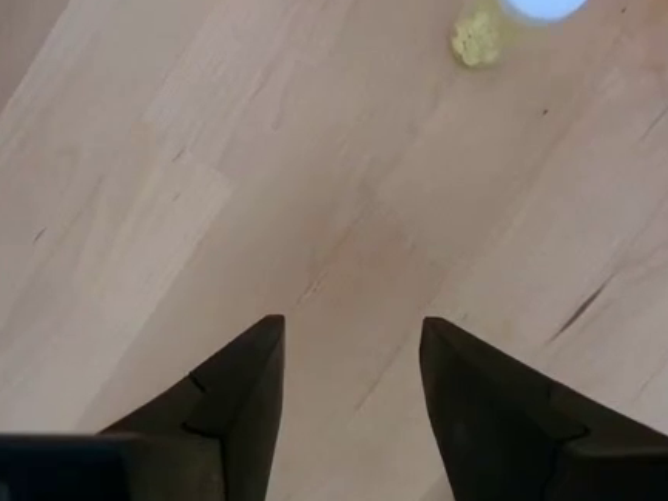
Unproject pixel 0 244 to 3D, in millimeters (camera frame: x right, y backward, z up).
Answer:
(-138, -199, 3)

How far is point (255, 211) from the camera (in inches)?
7.95

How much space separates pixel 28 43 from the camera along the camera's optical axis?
0.623 feet

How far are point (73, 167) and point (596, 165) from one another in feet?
0.693

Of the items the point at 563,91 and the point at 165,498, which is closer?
the point at 165,498

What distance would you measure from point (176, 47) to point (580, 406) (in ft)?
0.613

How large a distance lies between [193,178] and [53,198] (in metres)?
0.058

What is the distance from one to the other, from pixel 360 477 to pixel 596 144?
0.171 metres

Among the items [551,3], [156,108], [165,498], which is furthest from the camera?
[156,108]

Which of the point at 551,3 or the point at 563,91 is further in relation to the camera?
the point at 563,91

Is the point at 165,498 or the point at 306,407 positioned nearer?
the point at 165,498

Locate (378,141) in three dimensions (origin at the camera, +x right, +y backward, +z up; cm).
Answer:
(1.7, -20.1, 4.4)

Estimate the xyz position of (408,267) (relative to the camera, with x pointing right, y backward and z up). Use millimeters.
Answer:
(30, -208, -7)

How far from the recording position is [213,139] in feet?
0.649

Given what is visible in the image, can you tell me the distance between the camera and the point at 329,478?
0.713ft

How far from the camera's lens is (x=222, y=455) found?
60 millimetres

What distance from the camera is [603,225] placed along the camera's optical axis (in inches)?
8.23

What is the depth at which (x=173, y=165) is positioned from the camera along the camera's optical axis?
0.650ft

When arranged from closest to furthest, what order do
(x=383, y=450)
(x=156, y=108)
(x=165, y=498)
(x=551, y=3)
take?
1. (x=165, y=498)
2. (x=551, y=3)
3. (x=156, y=108)
4. (x=383, y=450)

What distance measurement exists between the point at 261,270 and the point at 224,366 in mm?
128

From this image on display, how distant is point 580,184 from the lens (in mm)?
207

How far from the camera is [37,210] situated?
19.8cm

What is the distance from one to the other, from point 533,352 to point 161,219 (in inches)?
6.49
